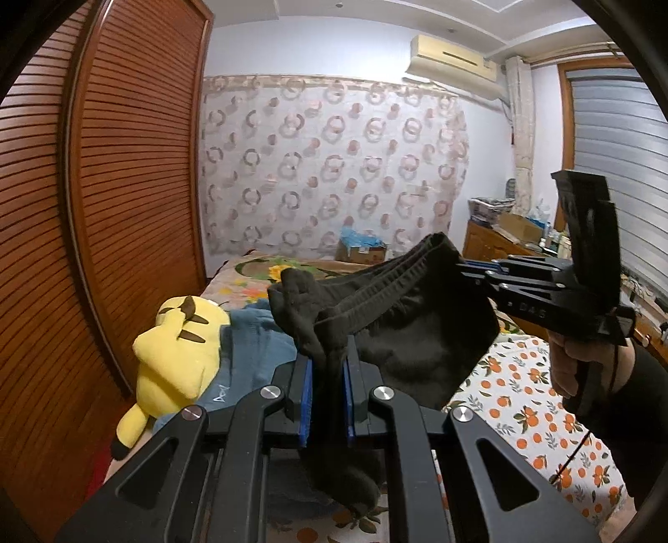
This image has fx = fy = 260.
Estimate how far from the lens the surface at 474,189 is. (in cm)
~193.2 centimetres
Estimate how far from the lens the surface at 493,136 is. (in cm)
~171.7 centimetres
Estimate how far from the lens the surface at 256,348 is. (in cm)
~23.1 centimetres
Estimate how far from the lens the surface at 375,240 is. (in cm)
~201.1 centimetres
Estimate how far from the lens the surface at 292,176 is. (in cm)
~187.0 centimetres
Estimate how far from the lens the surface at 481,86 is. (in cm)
~138.2 centimetres
